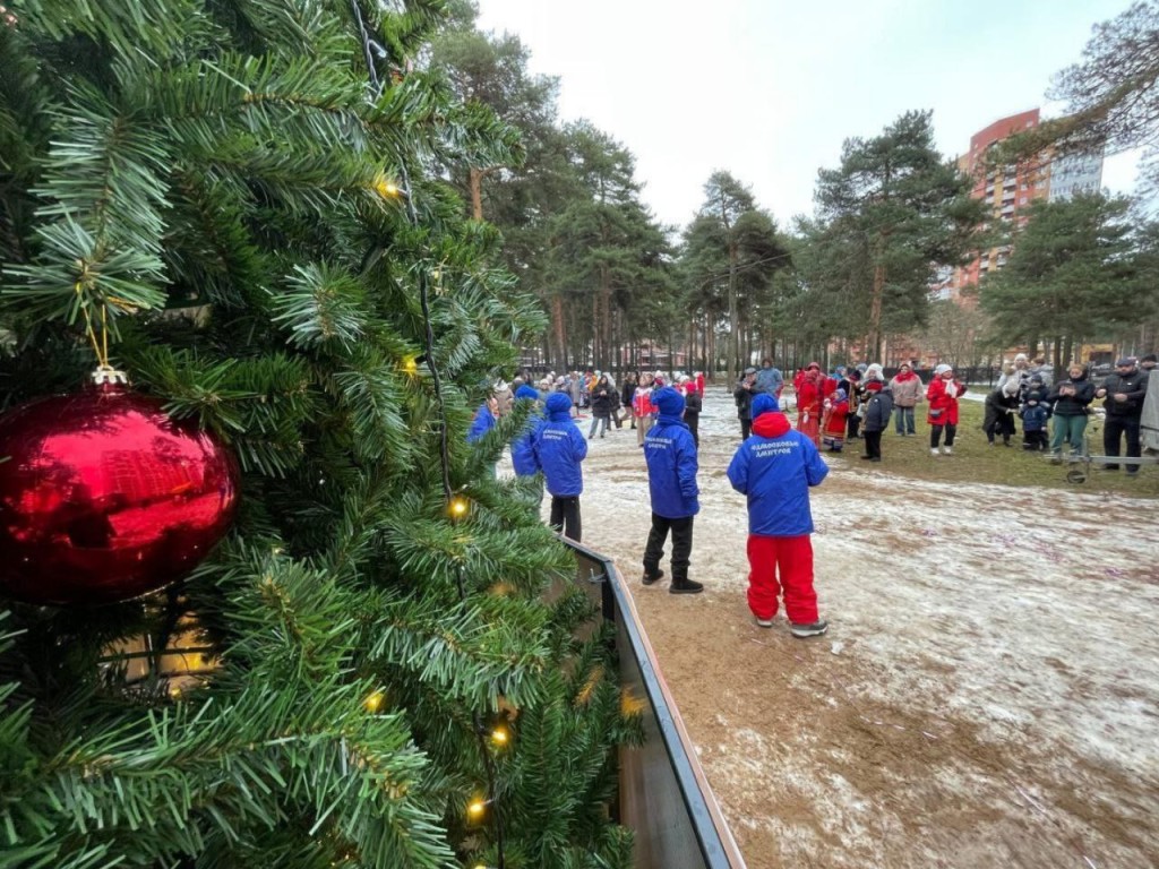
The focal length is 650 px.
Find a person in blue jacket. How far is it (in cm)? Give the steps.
Pixel: (779, 518)
Opposite edges: (767, 395), (795, 636)
Size in the image = √((795 - 767)² + (636 - 395)²) = 243 px
Actual size ≈ 165.0 cm
Depth = focal length × actual size / size in the image = 650 × 165.0 / 243 = 441.4 cm
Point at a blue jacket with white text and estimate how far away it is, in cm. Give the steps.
Pixel: (671, 459)
Opposite edges: (666, 386), (676, 518)
Size in the image = √((676 - 666)² + (518 - 386)²) = 132 px
Actual size ≈ 100.4 cm
Depth = focal length × actual size / size in the image = 650 × 100.4 / 132 = 494.4 cm
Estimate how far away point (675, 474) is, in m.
4.899
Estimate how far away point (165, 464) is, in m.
1.509
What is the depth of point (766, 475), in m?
4.415
